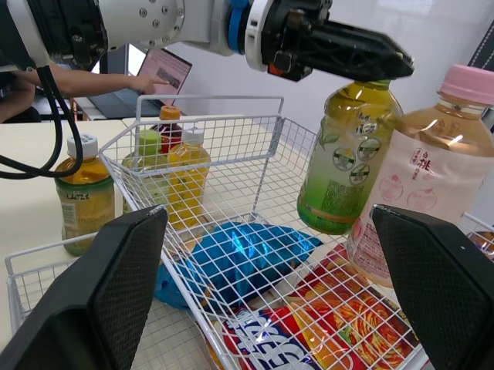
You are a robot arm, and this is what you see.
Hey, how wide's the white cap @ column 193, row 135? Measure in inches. 1.1 in
